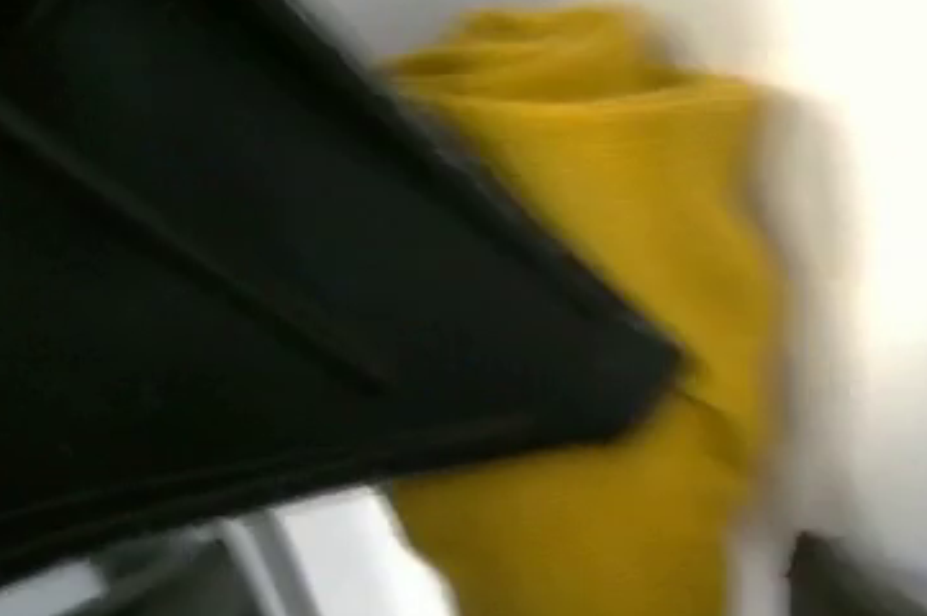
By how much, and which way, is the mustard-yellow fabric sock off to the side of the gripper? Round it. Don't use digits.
Right by one centimetre.

